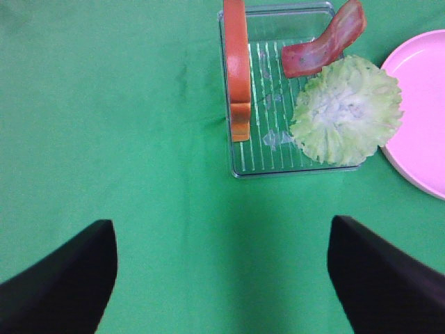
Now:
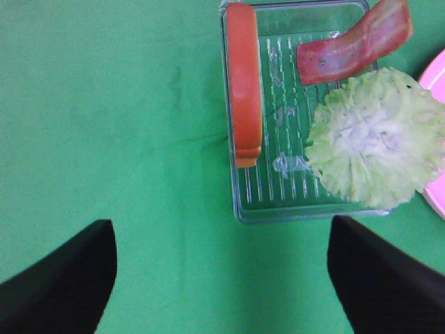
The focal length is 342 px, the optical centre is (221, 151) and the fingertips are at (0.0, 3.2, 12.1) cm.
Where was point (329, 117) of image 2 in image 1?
[309, 100]
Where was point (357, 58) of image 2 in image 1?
[329, 53]
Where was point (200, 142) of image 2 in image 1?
[202, 122]
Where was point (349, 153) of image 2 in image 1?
[325, 125]
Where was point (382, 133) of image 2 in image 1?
[350, 105]
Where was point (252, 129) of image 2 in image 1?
[242, 83]
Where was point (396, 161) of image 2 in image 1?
[361, 125]
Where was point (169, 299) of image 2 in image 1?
[174, 253]
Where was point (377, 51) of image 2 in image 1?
[342, 43]
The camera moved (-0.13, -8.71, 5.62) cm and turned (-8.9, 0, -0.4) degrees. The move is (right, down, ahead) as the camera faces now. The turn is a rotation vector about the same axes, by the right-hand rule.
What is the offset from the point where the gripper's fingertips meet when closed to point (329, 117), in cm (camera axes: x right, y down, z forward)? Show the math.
Match in image 1: (309, 100)
Lens distortion: small
Corrected for the turn = (309, 100) rotated by (8.9, 0, 0.4) degrees = (313, 45)
Shift in y = 45 - 117 = -72 px
Pixels from centre = 45 - 151 = -106 px
Depth = (focal length * move down - pixels from centre * move ahead) / shift = (342 * (-8.71) - (-106) * 5.62) / (-72) = (-2978.82 - (-595.72)) / (-72) = -2383.1 / (-72) = 33.1 cm
Right of the camera = (x - centre x) * depth / focal length = (329 - 221) * 33.1 / 342 = 10.5 cm
Down from the camera = (y - centre y) * depth / focal length = (117 - 151) * 33.1 / 342 = -3.3 cm
Offset = (right, down, depth) - fingertips = (10.5, -3.3, 33.1) - (0.0, 3.2, 12.1) = (10.5, -6.5, 21.0) cm
Between the fingers? no
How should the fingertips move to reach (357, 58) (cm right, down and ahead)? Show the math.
Match in image 1: (329, 53)
Lens distortion: small
Corrected for the turn = (329, 53) rotated by (8.9, 0, 0.4) degrees = (336, -7)
Shift in y = -7 - 58 = -65 px
Pixels from centre = -7 - 151 = -158 px
Depth = (focal length * move down - pixels from centre * move ahead) / shift = (342 * (-8.71) - (-158) * 5.62) / (-65) = (-2978.82 - (-887.96)) / (-65) = -2090.86 / (-65) = 32.2 cm
Right of the camera = (x - centre x) * depth / focal length = (357 - 221) * 32.2 / 342 = 12.8 cm
Down from the camera = (y - centre y) * depth / focal length = (58 - 151) * 32.2 / 342 = -8.8 cm
Offset = (right, down, depth) - fingertips = (12.8, -8.8, 32.2) - (0.0, 3.2, 12.1) = (12.8, -12.0, 20.1) cm
Between the fingers? no
